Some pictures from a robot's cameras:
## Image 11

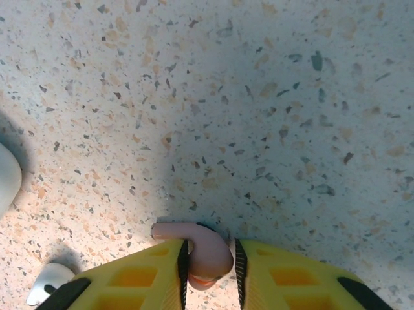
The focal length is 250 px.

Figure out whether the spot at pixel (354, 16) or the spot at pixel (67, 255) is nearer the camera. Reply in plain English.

the spot at pixel (354, 16)

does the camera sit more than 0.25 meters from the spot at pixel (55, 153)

no

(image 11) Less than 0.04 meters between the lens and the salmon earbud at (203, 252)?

no

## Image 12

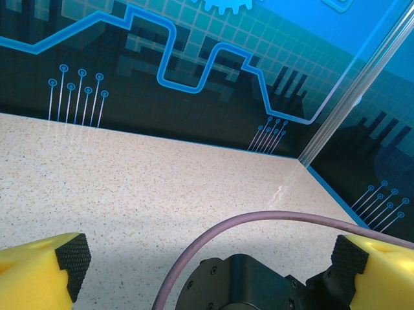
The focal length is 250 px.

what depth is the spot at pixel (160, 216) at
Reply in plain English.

It's about 0.487 meters away.

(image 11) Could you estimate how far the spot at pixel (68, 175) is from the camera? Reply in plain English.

That's 0.101 meters.

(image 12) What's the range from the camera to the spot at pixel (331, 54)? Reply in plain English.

The depth is 0.769 meters.

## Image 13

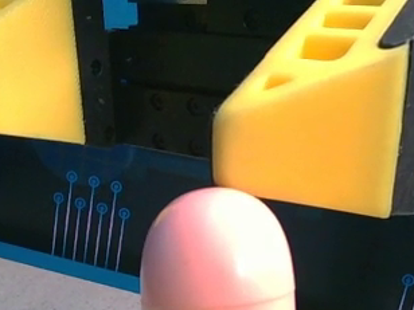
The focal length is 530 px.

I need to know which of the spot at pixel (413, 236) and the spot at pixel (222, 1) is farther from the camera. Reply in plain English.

The spot at pixel (413, 236) is the more distant one.

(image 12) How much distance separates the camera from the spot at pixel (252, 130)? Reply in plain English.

Roughly 0.858 meters.

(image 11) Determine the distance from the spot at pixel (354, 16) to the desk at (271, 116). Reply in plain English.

0.032 meters or so.

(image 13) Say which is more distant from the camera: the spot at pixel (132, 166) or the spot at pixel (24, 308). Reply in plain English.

I'd go with the spot at pixel (132, 166).

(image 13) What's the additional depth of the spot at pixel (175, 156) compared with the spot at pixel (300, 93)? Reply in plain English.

By about 0.674 meters.

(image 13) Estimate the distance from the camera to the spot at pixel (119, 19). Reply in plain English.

The spot at pixel (119, 19) sits about 0.749 meters away.

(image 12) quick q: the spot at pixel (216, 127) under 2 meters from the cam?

yes

